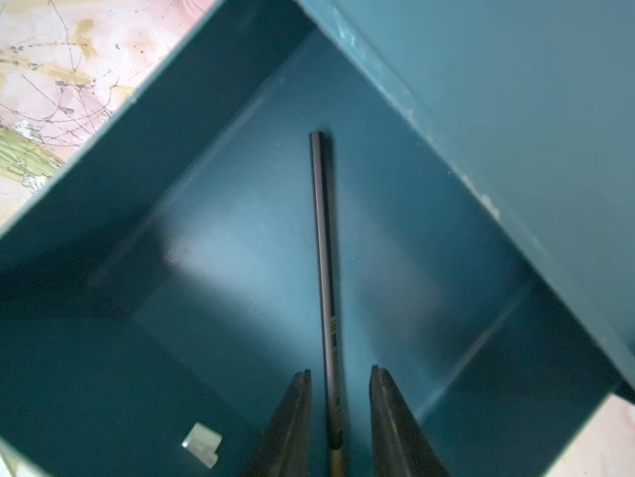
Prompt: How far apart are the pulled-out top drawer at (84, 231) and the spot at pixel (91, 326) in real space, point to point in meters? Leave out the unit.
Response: 0.043

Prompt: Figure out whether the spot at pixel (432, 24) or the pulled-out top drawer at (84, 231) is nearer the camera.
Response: spot at pixel (432, 24)

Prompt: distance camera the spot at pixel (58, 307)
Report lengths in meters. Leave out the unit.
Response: 0.123

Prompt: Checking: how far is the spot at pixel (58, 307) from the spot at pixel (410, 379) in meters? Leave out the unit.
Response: 0.170

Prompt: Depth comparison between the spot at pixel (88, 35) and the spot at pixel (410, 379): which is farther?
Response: spot at pixel (88, 35)

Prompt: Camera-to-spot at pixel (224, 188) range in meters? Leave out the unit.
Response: 0.139

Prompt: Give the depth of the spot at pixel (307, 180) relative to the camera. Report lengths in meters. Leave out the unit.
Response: 0.140

